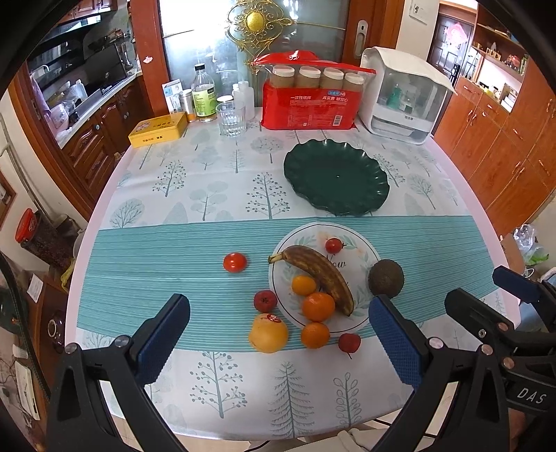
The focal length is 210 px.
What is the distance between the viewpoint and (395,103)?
484mm

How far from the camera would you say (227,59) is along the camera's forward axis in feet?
1.693

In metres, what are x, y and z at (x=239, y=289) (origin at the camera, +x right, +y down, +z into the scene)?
(-0.058, 0.084, 0.324)

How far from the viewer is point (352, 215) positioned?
0.409m

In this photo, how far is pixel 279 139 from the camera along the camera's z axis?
1.770ft

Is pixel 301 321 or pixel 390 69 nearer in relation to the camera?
pixel 301 321

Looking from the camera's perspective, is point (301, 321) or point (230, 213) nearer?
point (301, 321)

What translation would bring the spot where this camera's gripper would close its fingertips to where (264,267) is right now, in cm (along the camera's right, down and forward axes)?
(-1.9, 1.7, 21.5)

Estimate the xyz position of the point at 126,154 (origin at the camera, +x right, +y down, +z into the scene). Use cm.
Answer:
(-48.3, -26.2, 52.5)

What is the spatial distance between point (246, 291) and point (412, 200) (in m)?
0.436

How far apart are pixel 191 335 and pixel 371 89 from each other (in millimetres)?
748

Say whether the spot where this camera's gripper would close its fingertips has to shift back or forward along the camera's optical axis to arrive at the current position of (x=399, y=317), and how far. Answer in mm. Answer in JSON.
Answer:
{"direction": "back", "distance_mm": 48}

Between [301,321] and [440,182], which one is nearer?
[301,321]

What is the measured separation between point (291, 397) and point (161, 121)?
0.760 metres

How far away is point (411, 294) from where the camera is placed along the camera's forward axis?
1.051 feet

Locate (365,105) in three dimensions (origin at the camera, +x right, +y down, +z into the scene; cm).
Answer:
(28.3, -41.3, 54.4)

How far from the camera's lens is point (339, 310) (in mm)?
310

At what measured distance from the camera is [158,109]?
586mm

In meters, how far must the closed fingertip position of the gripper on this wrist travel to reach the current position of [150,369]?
0.087

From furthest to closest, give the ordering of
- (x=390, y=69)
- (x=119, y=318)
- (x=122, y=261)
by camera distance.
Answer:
1. (x=390, y=69)
2. (x=122, y=261)
3. (x=119, y=318)

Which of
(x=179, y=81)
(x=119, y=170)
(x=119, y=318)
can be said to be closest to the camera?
(x=119, y=318)

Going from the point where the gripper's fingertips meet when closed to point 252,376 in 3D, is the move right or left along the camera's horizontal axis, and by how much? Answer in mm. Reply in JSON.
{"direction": "left", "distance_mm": 34}

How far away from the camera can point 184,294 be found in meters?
0.314

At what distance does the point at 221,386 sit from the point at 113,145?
1.820 metres

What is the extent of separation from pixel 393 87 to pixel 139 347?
0.724m

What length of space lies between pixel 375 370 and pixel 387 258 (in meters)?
0.202

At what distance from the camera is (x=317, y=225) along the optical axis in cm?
39.3
